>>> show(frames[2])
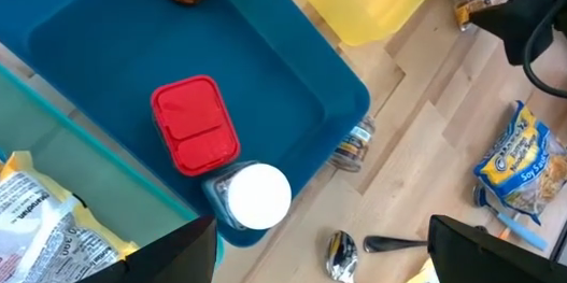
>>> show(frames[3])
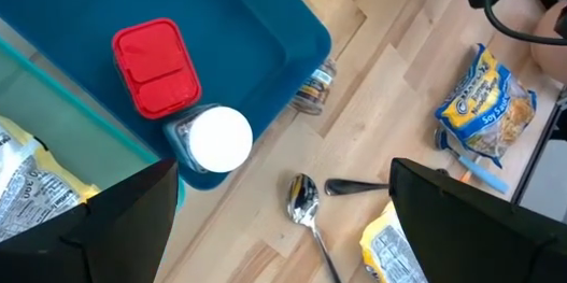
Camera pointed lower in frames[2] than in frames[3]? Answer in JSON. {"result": "no"}
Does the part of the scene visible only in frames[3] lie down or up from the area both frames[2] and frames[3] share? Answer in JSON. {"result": "down"}
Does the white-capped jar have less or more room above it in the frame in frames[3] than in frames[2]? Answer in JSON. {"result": "less"}
